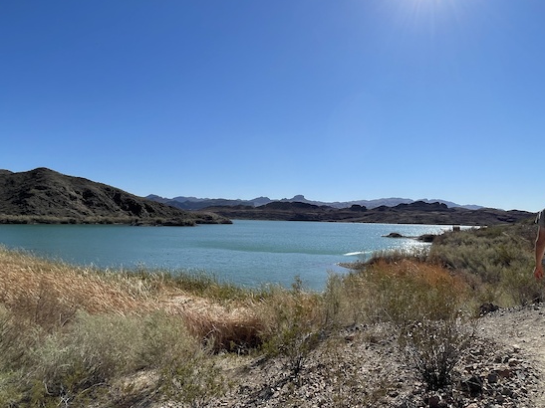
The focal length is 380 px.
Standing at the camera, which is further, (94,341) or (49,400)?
(94,341)

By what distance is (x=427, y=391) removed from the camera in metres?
3.36

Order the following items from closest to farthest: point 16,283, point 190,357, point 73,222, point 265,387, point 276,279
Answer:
point 265,387, point 190,357, point 16,283, point 276,279, point 73,222

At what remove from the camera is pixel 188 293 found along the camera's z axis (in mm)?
11262

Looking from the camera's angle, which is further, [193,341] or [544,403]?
[193,341]

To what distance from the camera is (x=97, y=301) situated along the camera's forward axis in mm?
8042

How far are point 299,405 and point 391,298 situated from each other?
2186 mm

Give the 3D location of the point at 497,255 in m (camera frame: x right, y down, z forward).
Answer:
(10.18, 2.34, 16.22)

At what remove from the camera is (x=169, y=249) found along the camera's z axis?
31.9 metres

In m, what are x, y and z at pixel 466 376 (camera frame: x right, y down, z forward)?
(1.83, 1.62, 3.40)

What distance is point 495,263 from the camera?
625 inches

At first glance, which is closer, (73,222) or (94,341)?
(94,341)

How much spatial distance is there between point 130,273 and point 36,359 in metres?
8.34

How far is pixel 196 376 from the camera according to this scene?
450cm

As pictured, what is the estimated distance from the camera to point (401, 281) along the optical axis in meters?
6.78

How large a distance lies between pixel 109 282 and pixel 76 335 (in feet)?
15.3

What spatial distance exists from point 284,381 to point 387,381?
4.46ft

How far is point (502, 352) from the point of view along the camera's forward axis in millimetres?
3851

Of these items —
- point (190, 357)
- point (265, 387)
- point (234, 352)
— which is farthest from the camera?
point (234, 352)

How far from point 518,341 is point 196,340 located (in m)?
4.71

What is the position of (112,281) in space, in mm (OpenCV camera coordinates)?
(-3968, 1968, 10275)

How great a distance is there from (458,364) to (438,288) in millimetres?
1876

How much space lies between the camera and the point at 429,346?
355cm
